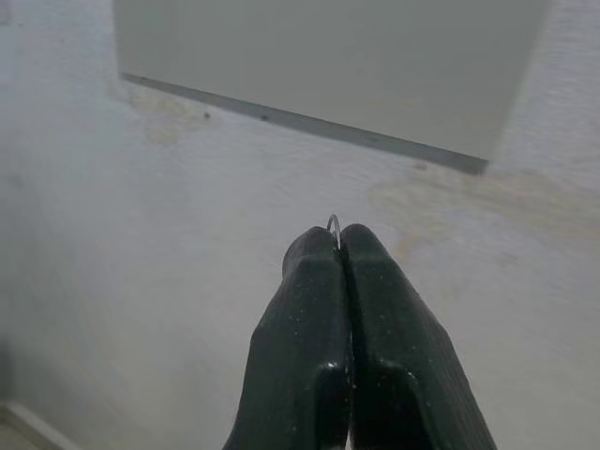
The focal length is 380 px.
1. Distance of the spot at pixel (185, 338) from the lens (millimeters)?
435 mm.
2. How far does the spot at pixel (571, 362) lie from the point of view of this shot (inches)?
9.8 in.
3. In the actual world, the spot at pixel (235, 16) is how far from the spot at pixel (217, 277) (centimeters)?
22.9 cm.
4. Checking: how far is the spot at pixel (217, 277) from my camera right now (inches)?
14.6 in.
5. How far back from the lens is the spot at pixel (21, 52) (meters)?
0.375 m.
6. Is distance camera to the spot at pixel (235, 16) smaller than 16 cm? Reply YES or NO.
NO.
